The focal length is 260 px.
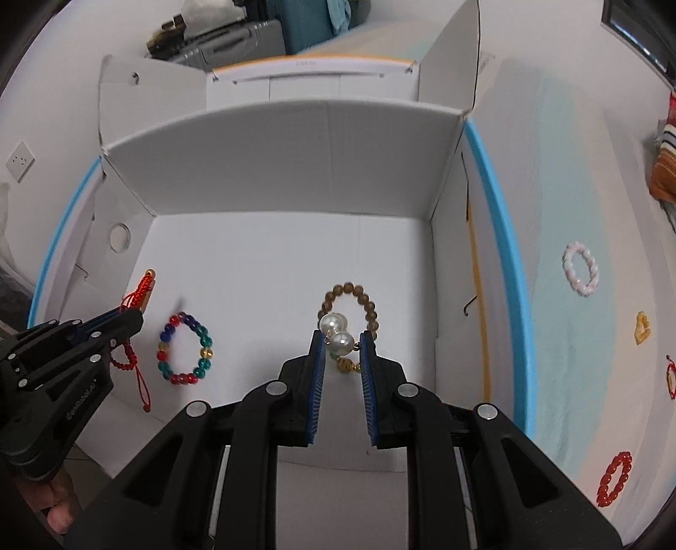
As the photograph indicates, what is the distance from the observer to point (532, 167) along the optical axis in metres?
0.300

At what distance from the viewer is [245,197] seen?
23.0 centimetres

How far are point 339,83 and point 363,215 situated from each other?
0.234m

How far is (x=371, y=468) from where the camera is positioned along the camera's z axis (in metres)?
0.151

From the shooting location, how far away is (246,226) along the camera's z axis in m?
0.242

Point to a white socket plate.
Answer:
(18, 160)

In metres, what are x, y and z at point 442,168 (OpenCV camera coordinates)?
(0.074, -0.082, 0.176)

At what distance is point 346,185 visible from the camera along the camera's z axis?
8.21 inches

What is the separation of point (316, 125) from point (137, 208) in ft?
0.772

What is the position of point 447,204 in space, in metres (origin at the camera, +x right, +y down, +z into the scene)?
(0.078, -0.054, 0.182)

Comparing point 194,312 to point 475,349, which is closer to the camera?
point 475,349

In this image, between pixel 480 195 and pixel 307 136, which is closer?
pixel 480 195

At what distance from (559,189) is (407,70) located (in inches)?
11.42

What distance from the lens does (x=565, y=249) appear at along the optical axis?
0.225 meters

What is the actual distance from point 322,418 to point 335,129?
0.670 feet

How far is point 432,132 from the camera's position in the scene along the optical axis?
15.0 centimetres

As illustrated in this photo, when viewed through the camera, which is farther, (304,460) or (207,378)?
(207,378)

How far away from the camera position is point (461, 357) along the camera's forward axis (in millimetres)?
135
